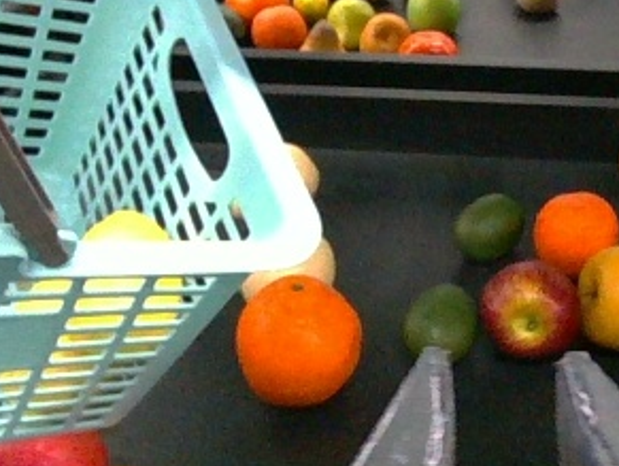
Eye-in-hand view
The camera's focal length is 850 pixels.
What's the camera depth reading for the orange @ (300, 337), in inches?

24.6 inches.

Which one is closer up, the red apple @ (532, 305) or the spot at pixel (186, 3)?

The spot at pixel (186, 3).

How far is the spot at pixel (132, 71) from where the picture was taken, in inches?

21.5 inches.

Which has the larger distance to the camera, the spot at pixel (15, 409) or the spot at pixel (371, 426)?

The spot at pixel (15, 409).

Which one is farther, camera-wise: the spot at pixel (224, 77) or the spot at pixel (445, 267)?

The spot at pixel (445, 267).

